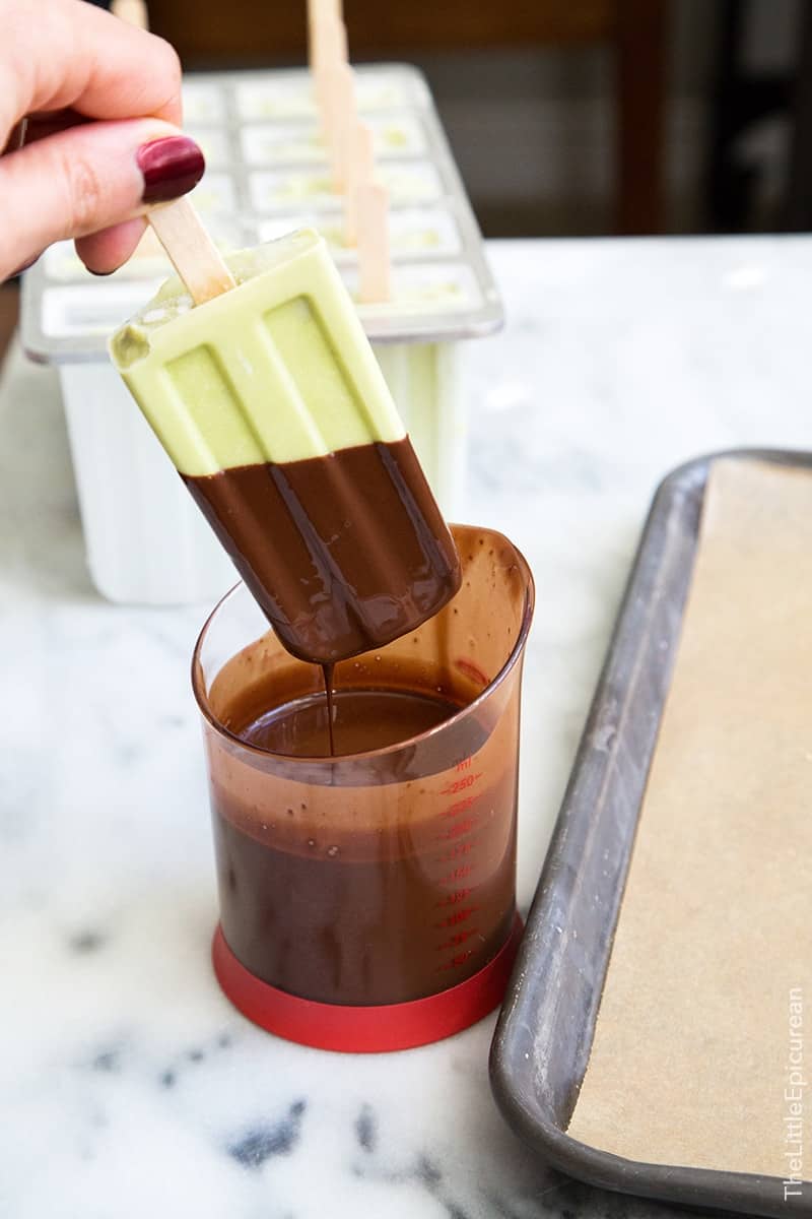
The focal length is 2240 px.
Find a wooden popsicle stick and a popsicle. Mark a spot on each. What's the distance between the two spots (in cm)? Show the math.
Wooden popsicle stick: pixel (340, 118), depth ≈ 70.5 cm
Popsicle: pixel (293, 449), depth ≈ 46.9 cm
Difference across the image ≈ 12.1 cm
Depth difference = 70.5 - 46.9 = 23.6 cm
Distance = √(difference across the image² + depth difference²) = √(12.1² + 23.6²) = 26.5 cm
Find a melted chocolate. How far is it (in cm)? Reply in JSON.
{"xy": [370, 854], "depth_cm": 48.4}
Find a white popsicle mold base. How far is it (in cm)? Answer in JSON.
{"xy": [164, 511], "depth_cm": 63.9}
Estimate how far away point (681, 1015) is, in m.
0.505
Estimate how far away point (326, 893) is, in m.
0.489
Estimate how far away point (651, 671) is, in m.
0.602
